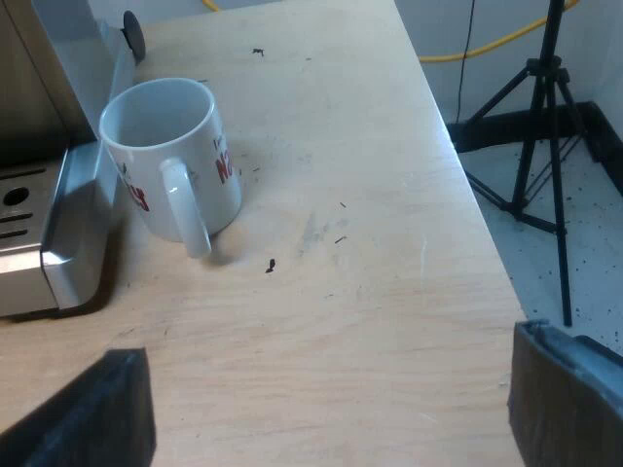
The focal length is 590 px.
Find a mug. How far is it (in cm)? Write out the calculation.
Pixel: (166, 157)
Edges: (140, 83), (214, 234)
Span in the image = sqrt((214 - 140)^2 + (234 - 83)^2) = 168 px
True span ≈ 12.3 cm
Distance = focal length * true span / span in the image = 590 * 12.3 / 168 = 43.2 cm
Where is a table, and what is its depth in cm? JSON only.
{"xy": [370, 292], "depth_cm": 41.4}
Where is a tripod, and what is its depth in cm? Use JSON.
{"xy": [557, 173], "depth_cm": 119.9}
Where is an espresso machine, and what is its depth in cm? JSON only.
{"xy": [53, 243], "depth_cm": 39.8}
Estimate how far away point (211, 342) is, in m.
0.399
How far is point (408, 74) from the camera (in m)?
0.581
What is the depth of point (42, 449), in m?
0.073
